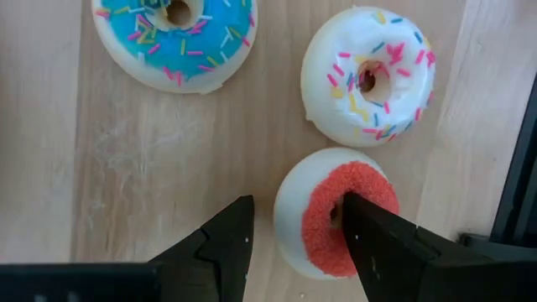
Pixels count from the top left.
Q: What's the image-vertical offset of the tiny blue donut from the gripper's line in the wrist camera?
A: 6.2 cm up
Q: State the distance between the gripper fingertips and the black frame rail.
A: 11.7 cm
Q: What's the left-right separation from the fingertips to the tiny blue donut?
A: 4.1 cm left
